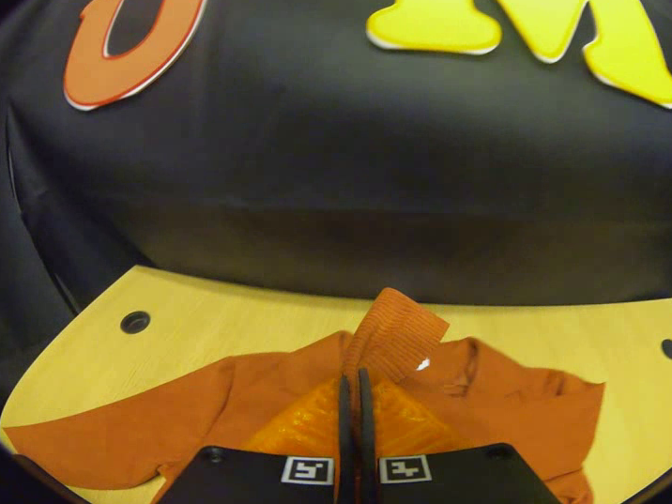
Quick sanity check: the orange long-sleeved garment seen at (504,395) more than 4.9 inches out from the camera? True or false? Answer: true
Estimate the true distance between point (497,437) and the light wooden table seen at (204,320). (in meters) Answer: 0.40 meters
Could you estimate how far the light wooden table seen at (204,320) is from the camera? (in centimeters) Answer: 39 centimeters
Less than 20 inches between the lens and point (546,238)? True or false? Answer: true
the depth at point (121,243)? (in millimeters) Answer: 451 millimeters
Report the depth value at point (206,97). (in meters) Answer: 0.25 meters
